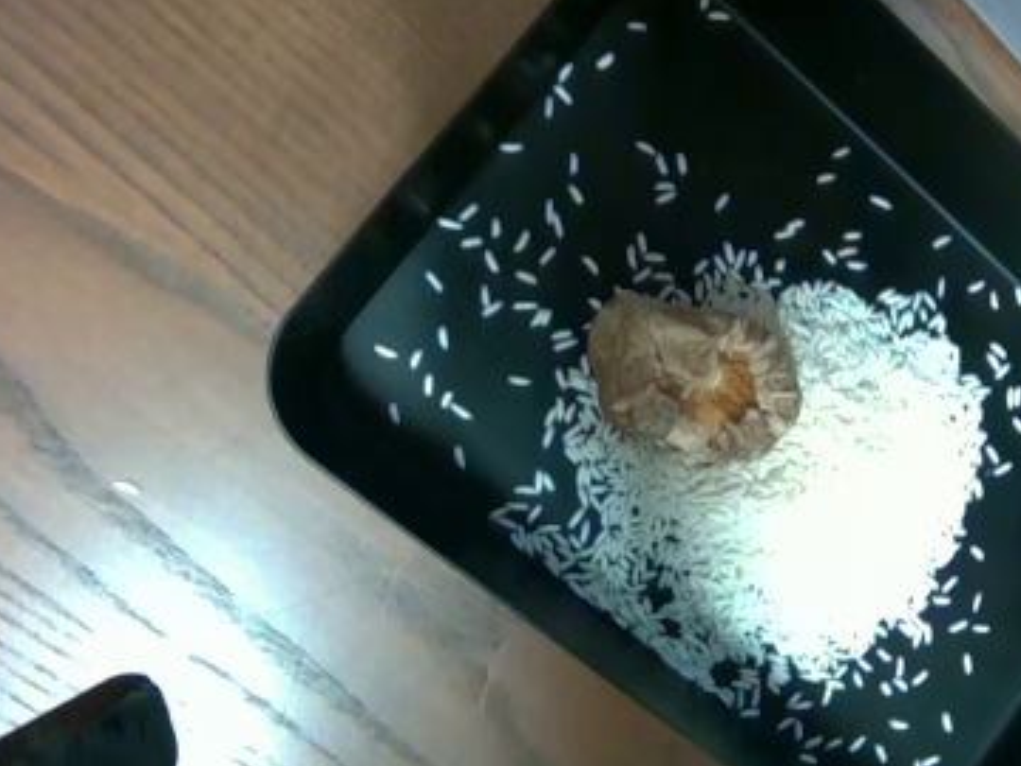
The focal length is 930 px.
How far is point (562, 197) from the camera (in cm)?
26.7
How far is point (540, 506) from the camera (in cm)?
26.9
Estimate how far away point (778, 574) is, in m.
0.29
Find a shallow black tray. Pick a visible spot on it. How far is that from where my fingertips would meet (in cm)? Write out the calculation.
Where the fingertips would meet: at (598, 719), depth ≈ 9.5 cm
Shallow black tray: at (787, 80), depth ≈ 28.1 cm
Ahead = object depth − fingertip depth = 28.1 − 9.5 = 18.6 cm
Right of the fingertips ≈ 5.6 cm
Down from the fingertips ≈ -12.9 cm
Straight-line distance = √(ahead² + right² + down²) = √(18.6² + 5.6² + (-12.9)²) = 23.3 cm
